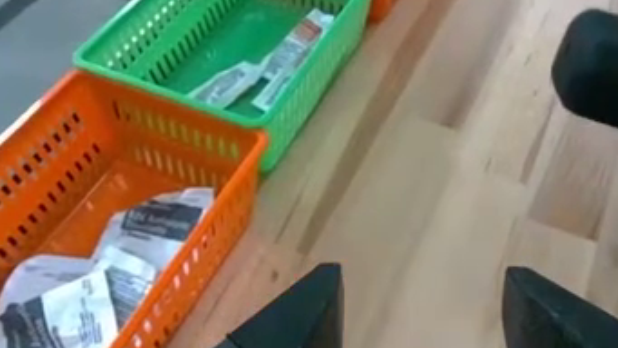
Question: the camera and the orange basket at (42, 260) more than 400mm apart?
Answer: No

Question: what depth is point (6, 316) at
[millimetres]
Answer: 275

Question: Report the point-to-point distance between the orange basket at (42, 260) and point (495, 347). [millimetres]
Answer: 219

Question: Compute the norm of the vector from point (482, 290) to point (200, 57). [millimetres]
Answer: 229

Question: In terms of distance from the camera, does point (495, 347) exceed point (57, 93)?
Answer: No

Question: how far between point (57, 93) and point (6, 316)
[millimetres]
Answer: 107

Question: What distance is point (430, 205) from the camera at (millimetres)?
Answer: 310

